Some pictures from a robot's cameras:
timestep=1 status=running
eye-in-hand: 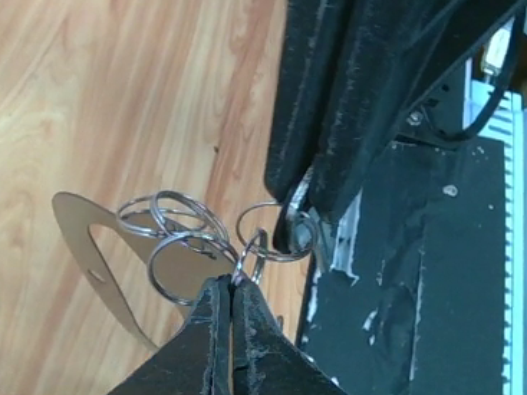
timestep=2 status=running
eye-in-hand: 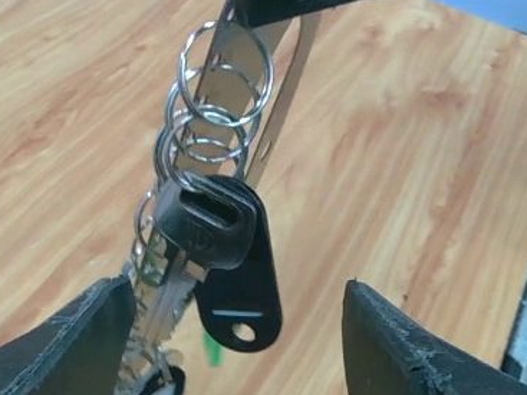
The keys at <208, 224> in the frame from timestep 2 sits 13.2 centimeters from the camera.
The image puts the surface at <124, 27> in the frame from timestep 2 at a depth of 57.7 centimeters.
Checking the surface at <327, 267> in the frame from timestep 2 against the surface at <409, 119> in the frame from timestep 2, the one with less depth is the surface at <327, 267> in the frame from timestep 2.
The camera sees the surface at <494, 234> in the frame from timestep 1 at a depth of 39.4 centimeters.
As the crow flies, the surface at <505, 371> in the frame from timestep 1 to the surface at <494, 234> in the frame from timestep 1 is 8.6 centimeters.
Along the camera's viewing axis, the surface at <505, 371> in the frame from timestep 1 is 35.3 centimeters out.
